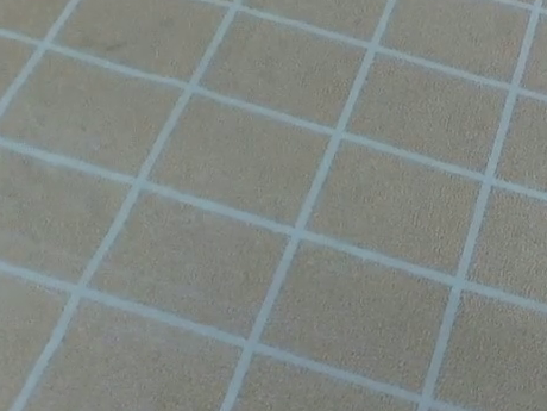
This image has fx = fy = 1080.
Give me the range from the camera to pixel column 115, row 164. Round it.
0.32 m
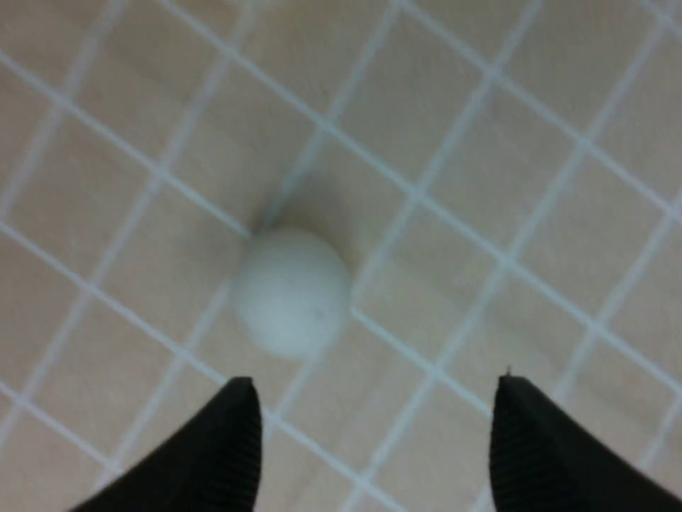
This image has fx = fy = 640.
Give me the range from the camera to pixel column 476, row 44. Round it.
0.23 m
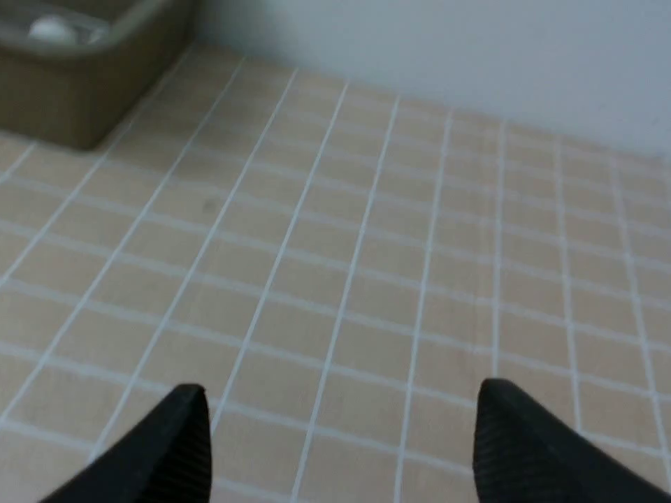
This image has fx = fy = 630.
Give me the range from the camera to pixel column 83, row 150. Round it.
0.45 m
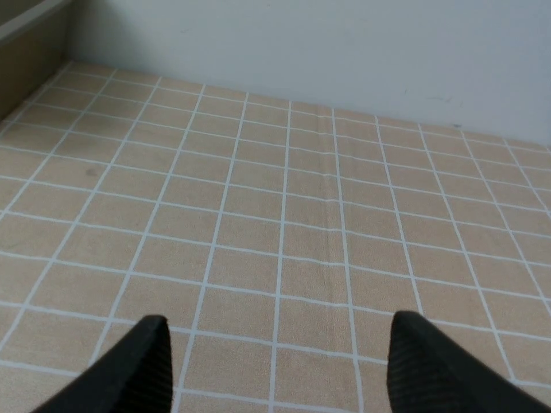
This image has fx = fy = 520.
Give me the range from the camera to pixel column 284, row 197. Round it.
0.42 m
